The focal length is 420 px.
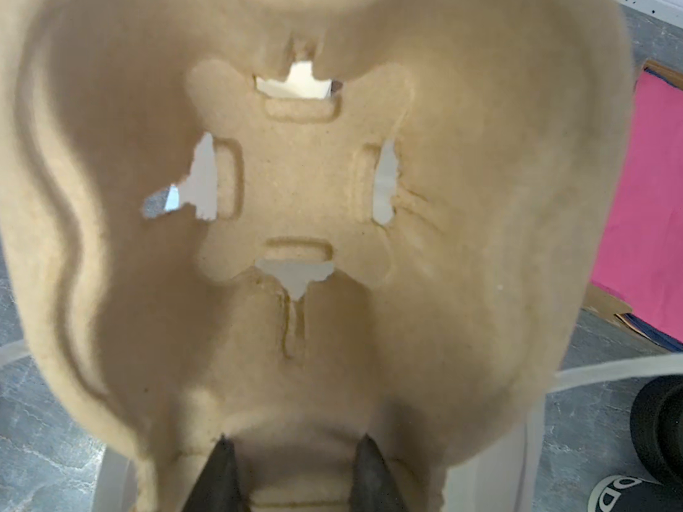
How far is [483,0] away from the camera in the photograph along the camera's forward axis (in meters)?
0.064

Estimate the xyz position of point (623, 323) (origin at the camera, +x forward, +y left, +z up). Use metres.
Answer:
(0.393, -0.238, -0.053)

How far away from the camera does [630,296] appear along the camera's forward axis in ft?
1.225

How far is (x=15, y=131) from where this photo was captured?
57 millimetres

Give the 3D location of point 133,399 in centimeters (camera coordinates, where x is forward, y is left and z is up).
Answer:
(8.5, 4.4, -2.8)

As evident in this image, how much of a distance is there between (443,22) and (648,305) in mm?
389

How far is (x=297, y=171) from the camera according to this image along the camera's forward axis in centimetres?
10.5

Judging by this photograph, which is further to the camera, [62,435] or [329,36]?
[62,435]

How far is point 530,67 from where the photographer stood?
0.069 metres

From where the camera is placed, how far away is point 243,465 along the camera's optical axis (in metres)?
0.088

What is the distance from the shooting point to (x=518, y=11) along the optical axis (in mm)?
64

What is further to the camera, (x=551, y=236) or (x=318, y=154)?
(x=318, y=154)

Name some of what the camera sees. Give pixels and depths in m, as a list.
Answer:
- pulp cup carrier [302,159]: 0.104 m

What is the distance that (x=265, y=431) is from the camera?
3.50 inches

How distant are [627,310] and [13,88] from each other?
42.7 cm

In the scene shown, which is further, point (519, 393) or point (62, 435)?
point (62, 435)

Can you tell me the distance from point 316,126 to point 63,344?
70 millimetres

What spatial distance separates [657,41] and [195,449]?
0.583 metres
